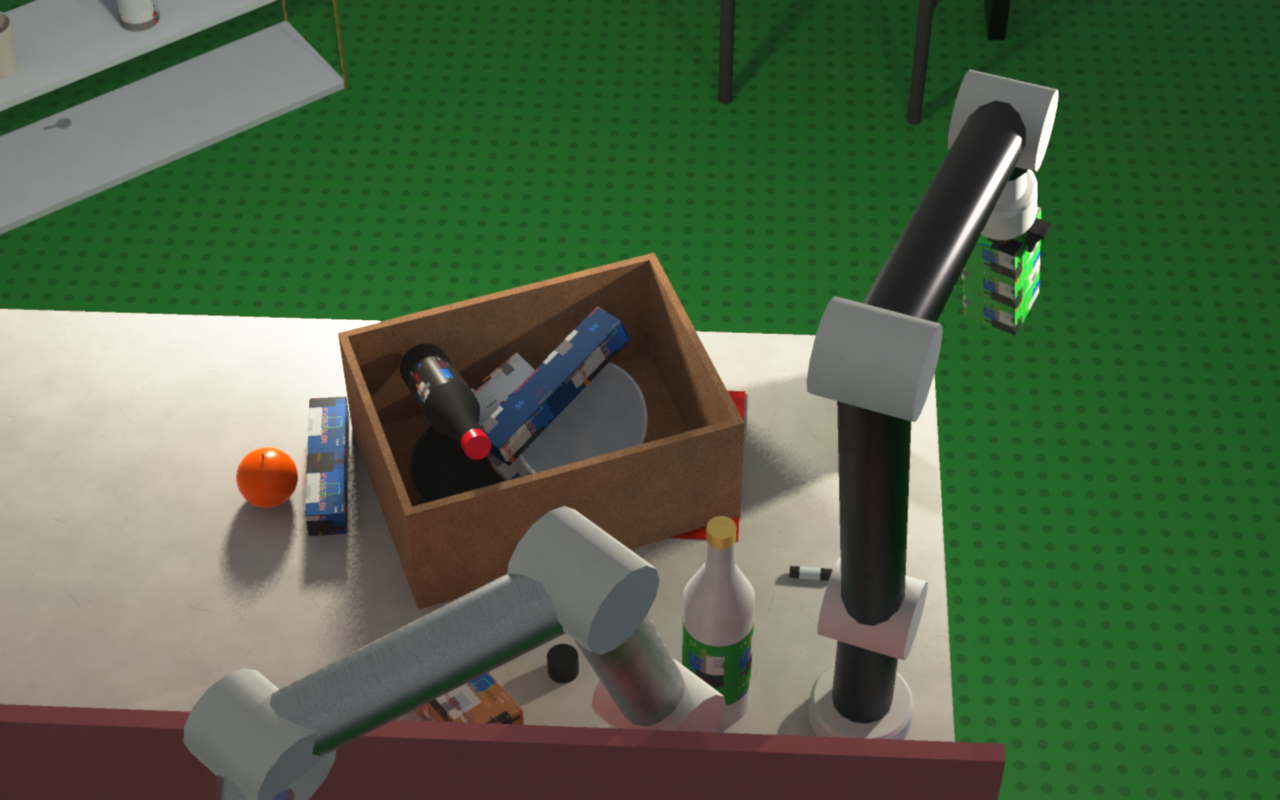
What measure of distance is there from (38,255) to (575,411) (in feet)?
6.111

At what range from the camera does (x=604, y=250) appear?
4117mm

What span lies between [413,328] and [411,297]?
142.1cm

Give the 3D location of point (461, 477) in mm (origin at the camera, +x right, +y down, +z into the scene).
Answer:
(-216, 94, 2660)

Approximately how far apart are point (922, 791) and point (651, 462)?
0.556 meters

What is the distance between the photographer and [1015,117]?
221.9 centimetres

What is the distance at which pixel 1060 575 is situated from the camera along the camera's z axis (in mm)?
3587

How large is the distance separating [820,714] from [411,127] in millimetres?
2257

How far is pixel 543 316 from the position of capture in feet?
8.819

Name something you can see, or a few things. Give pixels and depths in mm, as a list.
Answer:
- battery [810, 573]: 2550 mm
- box [554, 385]: 2522 mm

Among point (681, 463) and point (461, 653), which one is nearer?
point (461, 653)

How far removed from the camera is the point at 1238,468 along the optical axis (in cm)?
374.2

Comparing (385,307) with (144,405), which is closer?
(144,405)

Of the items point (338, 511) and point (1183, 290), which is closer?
point (338, 511)

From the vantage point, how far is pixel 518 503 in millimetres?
2461

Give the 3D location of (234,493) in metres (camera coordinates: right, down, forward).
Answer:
(-0.491, 0.113, 2.655)

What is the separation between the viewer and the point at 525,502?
8.083 ft

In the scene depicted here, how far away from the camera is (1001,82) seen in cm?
225.1
